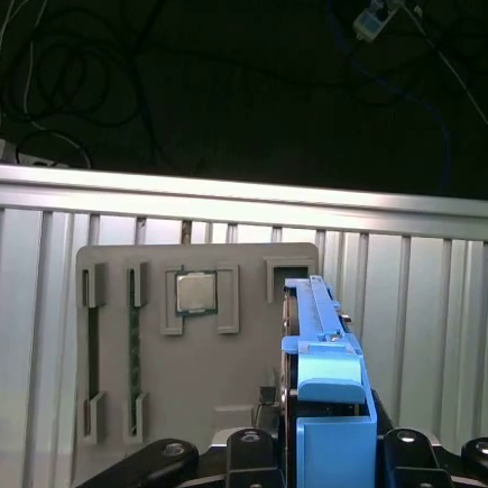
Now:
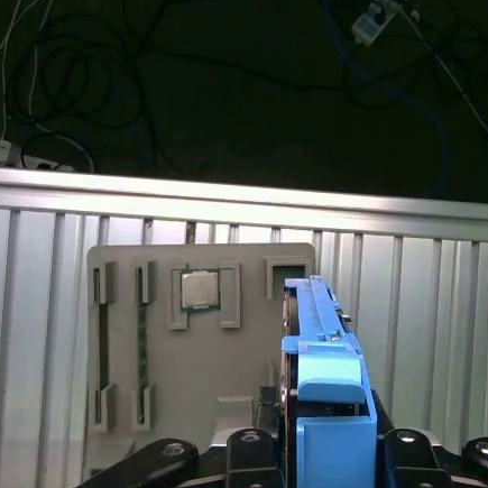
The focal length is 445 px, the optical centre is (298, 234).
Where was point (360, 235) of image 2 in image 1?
[366, 234]
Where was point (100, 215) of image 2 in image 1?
[90, 214]
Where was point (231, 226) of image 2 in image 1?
[229, 225]
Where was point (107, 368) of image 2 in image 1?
[97, 376]
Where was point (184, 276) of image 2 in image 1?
[179, 278]
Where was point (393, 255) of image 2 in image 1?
[400, 255]
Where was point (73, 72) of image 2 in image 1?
[69, 68]
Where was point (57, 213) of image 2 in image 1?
[45, 211]
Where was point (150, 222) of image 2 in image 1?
[144, 221]
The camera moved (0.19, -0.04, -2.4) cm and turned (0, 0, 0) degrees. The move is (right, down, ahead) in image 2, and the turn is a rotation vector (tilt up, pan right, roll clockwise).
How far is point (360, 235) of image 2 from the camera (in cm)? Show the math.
Same point in image 1: (366, 234)
Lens distortion: small
Corrected for the turn = (366, 234) rotated by (0, 0, 0) degrees = (366, 234)
Parallax in x = 366 - 360 = 6 px, too small to triangulate
Depth by eye: about 43.6 cm
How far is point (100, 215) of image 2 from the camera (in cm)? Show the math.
Same point in image 1: (90, 214)
Lens distortion: small
Corrected for the turn = (90, 214) rotated by (0, 0, 0) degrees = (90, 214)
Parallax in x = 90 - 100 = -10 px
Pixels from centre = 90 - 298 = -208 px
Depth = (focal length * move right - pixels from centre * move ahead) / parallax = (445 * 0.19 - (-208) * (-2.4)) / (-10) = (84.55 - 499.2) / (-10) = -414.65 / (-10) = 41.5 cm
